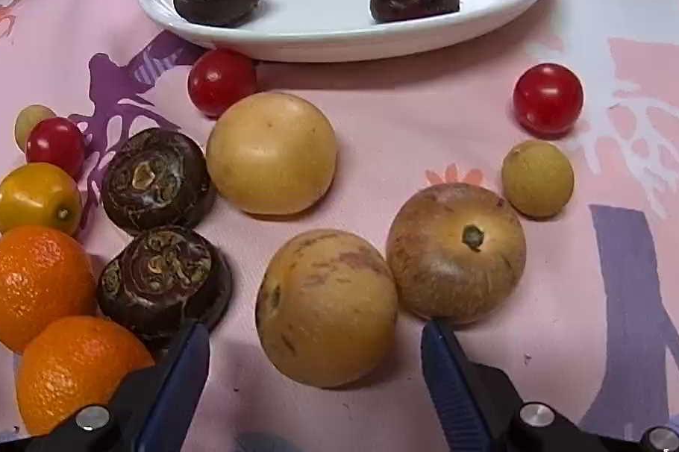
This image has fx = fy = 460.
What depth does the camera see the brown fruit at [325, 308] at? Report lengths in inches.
Estimated at 4.1 inches.
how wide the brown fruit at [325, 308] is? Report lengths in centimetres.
Probably around 3.7 centimetres.
